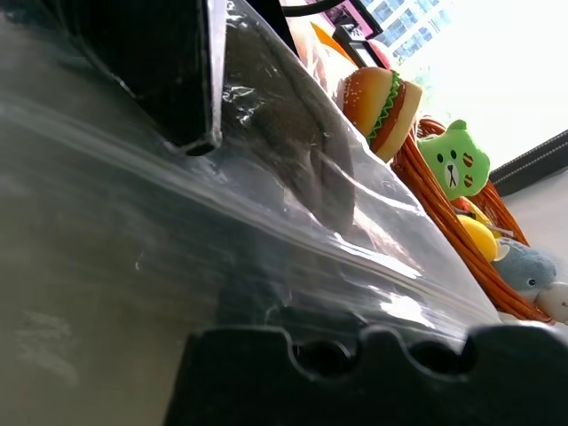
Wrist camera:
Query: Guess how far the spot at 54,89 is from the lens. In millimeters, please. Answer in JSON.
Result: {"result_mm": 84}
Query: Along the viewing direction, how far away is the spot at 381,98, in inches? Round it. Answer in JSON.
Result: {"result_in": 12}
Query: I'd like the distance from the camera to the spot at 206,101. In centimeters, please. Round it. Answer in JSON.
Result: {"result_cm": 7}
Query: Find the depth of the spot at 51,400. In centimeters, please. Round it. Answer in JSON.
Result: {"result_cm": 7}
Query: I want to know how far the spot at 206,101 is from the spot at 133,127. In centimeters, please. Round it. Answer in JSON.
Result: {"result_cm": 3}
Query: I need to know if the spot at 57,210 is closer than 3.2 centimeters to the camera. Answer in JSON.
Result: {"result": false}
